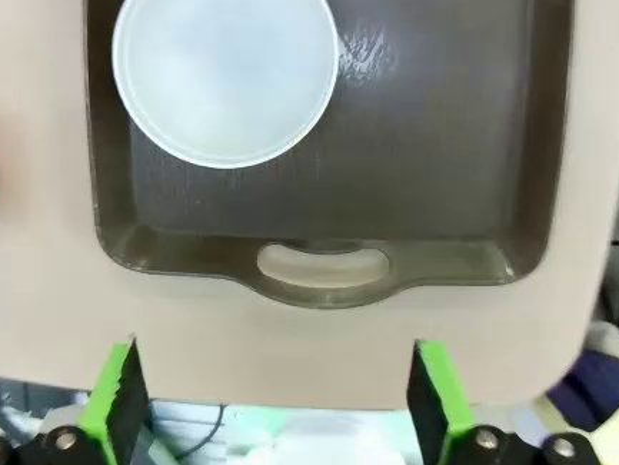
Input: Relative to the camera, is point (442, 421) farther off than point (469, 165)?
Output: nope
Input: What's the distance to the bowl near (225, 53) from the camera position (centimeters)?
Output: approx. 28.9 centimetres
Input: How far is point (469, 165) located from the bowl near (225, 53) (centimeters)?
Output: approx. 16.7 centimetres
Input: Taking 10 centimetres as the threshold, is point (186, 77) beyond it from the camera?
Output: yep
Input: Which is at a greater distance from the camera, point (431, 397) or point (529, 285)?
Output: point (529, 285)
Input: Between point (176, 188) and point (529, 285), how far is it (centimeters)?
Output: approx. 25.7 centimetres
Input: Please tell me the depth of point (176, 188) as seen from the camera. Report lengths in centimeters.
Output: approx. 32.2 centimetres
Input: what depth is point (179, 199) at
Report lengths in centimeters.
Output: approx. 32.6 centimetres
